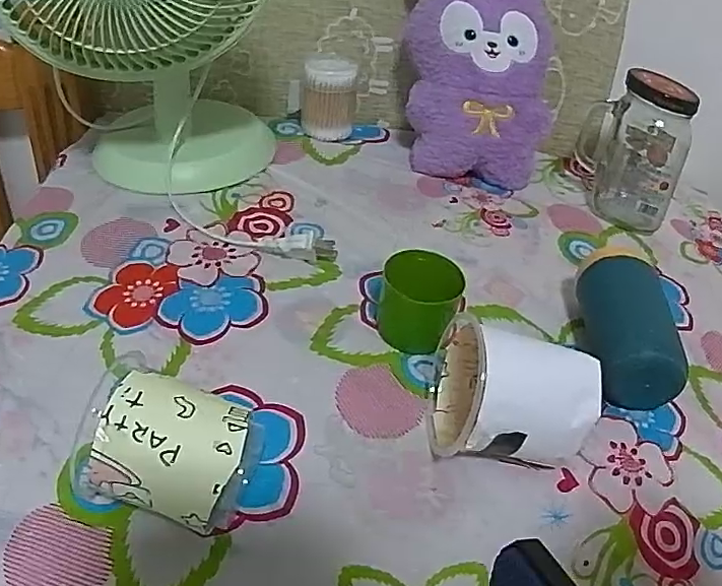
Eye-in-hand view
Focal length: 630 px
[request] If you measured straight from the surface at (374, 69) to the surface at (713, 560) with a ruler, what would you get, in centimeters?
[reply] 54.0 centimeters.
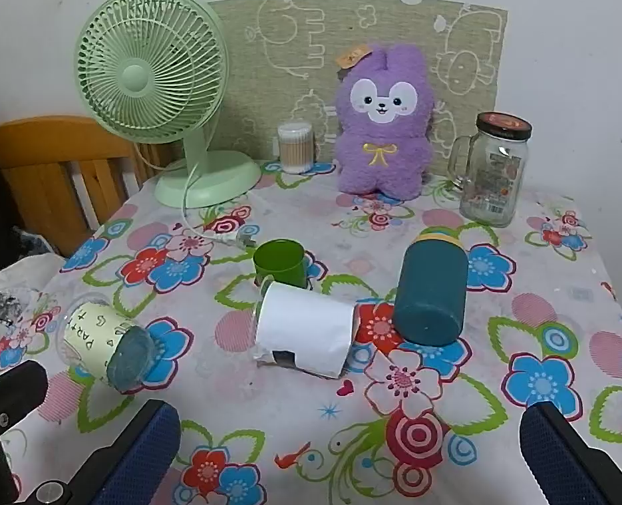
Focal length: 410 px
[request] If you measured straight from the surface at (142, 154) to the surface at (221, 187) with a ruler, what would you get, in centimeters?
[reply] 22.9 centimeters.
